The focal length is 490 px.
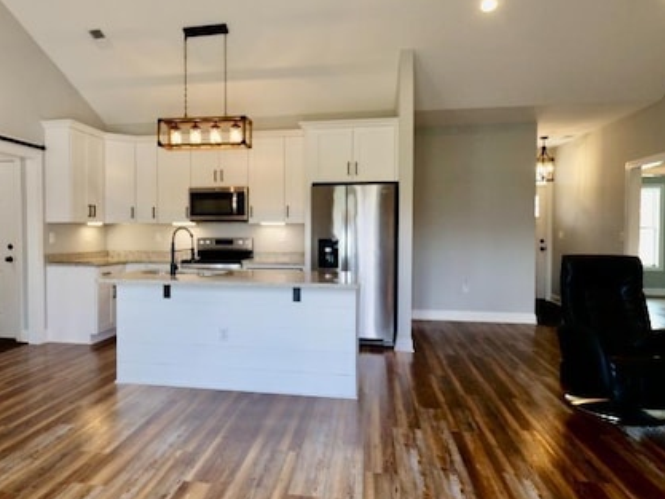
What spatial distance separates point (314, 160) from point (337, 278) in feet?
6.59

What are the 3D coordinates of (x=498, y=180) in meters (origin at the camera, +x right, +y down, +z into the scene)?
(2.19, -0.92, 6.84)

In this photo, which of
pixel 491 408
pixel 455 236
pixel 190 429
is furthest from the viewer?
pixel 455 236

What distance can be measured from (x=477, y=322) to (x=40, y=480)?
5.63m

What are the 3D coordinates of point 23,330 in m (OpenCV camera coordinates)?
(-3.41, 0.90, 5.01)

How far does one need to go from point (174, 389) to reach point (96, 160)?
3252 millimetres

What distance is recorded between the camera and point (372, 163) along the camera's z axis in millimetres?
5360

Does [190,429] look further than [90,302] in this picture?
No

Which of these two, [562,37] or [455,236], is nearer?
[562,37]

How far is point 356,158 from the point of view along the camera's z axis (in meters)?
5.36

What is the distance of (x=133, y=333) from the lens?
3828 mm

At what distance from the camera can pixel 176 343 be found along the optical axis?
380cm

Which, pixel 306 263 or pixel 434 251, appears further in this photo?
pixel 434 251

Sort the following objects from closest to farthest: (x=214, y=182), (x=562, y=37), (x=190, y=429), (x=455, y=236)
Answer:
(x=190, y=429)
(x=562, y=37)
(x=214, y=182)
(x=455, y=236)

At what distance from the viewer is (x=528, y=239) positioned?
6815mm

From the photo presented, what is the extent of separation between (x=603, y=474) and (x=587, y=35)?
4.06m

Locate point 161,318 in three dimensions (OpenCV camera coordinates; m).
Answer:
(-1.39, 0.56, 3.82)

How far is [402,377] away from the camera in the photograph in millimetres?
4239

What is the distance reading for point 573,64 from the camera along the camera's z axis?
5.33 m

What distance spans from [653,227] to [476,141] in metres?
5.71

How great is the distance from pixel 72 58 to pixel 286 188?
280 centimetres

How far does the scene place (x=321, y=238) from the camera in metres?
5.26

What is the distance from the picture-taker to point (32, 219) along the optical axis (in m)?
4.91
